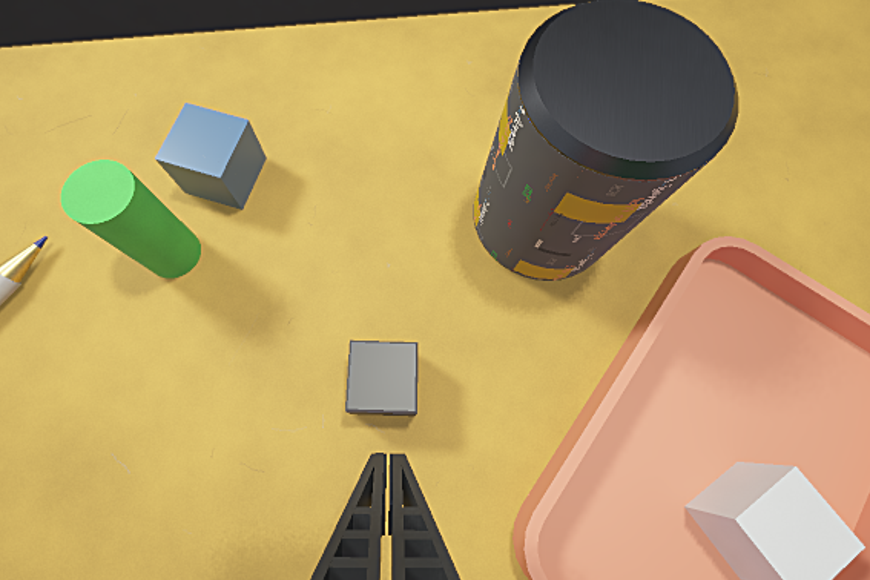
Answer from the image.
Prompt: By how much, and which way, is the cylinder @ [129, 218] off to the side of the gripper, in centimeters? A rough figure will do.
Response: About 10 cm left, I think.

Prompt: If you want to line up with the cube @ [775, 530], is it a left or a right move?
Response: Right.

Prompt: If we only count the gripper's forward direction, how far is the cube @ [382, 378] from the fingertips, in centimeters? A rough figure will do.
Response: Looks like 6 cm.

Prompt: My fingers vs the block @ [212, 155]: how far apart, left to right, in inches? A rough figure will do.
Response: 3 in left, roughly.

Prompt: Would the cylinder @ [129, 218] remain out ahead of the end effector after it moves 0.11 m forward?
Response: no

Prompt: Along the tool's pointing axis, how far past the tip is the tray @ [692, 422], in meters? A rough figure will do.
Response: Around 0.07 m forward.

